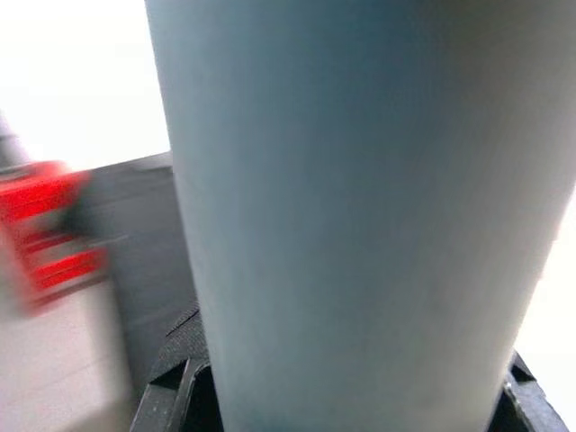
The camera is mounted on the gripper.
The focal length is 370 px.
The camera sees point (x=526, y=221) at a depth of 0.05 metres.
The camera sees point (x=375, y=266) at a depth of 0.05 metres.
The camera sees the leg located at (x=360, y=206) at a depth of 0.04 metres.
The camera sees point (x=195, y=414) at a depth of 0.06 metres.
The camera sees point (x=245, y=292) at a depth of 0.05 metres.
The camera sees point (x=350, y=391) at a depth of 0.06 metres.
